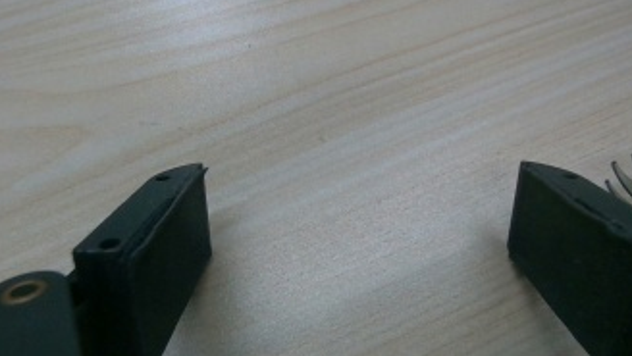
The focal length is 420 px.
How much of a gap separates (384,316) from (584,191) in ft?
0.169

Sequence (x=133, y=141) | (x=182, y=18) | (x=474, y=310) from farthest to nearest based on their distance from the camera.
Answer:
(x=182, y=18), (x=133, y=141), (x=474, y=310)

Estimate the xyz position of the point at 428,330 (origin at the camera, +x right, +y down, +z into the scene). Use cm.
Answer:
(2.6, 3.6, 9.9)

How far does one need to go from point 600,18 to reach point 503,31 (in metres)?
0.037

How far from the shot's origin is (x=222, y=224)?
0.366ft

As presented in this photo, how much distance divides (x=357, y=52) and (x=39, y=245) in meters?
0.107

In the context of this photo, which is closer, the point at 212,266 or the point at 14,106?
the point at 212,266

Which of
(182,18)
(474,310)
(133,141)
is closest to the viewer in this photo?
(474,310)

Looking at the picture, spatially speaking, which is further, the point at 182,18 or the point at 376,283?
the point at 182,18

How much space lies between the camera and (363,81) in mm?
131

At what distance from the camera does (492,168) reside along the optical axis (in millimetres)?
117

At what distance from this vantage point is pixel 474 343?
0.097 m

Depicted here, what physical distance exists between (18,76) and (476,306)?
0.503 ft

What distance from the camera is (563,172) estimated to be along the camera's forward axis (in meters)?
0.082

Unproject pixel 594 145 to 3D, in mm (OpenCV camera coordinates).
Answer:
(82, -10, 119)

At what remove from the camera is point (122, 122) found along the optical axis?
12.6 cm

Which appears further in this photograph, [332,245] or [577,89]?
[577,89]

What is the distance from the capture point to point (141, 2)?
0.149m

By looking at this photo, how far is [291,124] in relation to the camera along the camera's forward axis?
0.125m

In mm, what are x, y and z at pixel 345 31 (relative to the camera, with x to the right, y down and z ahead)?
(10, -50, 141)

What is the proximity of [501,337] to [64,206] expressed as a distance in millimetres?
116

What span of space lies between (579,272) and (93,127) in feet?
0.419

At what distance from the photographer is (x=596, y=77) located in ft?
0.427
